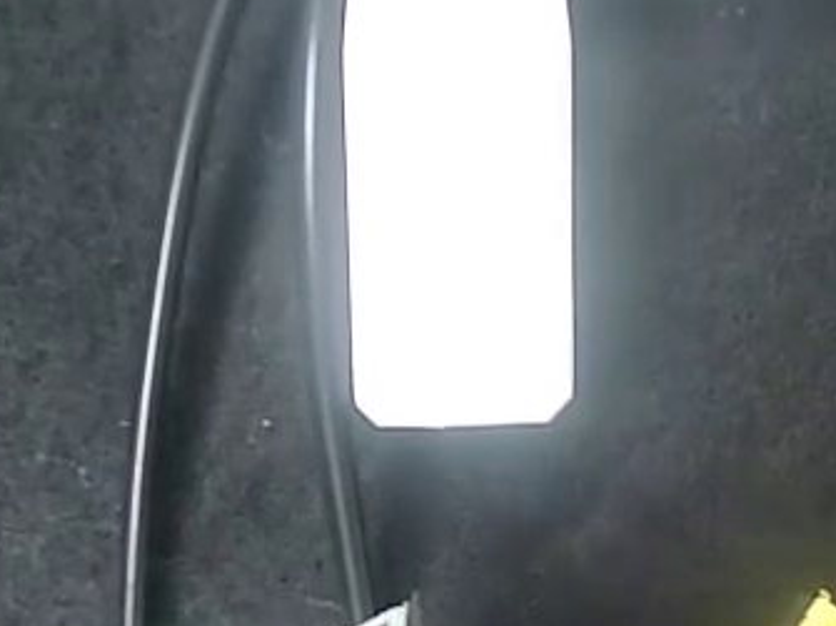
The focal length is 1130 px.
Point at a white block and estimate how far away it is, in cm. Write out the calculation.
Position in the image: (457, 163)
Edges: (345, 166), (570, 160)
Apparent size = sqrt((570 - 345)^2 + (166 - 160)^2) = 225 px
True size ≈ 2.1 cm
Depth = focal length * true size / apparent size = 1130 * 2.1 / 225 = 10.5 cm
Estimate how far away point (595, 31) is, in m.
0.132
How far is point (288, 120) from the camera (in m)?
0.134
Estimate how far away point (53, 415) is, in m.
0.138
